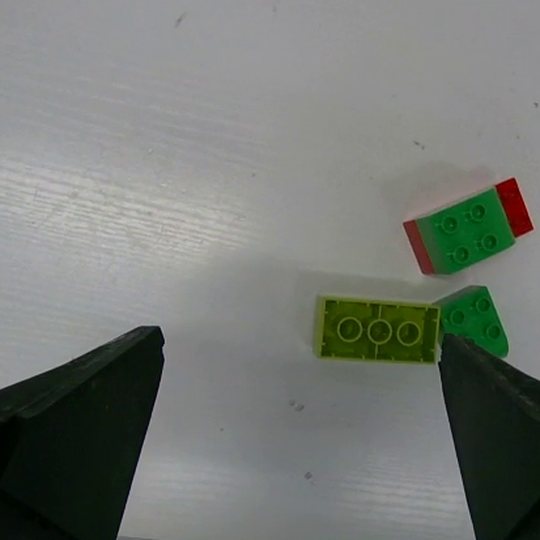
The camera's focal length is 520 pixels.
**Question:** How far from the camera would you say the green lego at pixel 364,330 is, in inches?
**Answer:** The green lego at pixel 364,330 has a depth from the camera of 10.5 in.

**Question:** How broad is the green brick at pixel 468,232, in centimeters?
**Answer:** To grasp the green brick at pixel 468,232, the gripper must open about 3.1 cm.

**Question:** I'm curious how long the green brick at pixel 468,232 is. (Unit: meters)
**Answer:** Lengthwise, the green brick at pixel 468,232 comes in at around 0.044 m.

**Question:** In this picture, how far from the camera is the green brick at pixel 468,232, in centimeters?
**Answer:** Seen from the camera, the green brick at pixel 468,232 lies at a depth of 25.5 cm.

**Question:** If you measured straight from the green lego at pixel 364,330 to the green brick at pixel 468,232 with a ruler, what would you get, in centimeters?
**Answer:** The 3D distance between the green lego at pixel 364,330 and the green brick at pixel 468,232 comes to 7.2 cm.

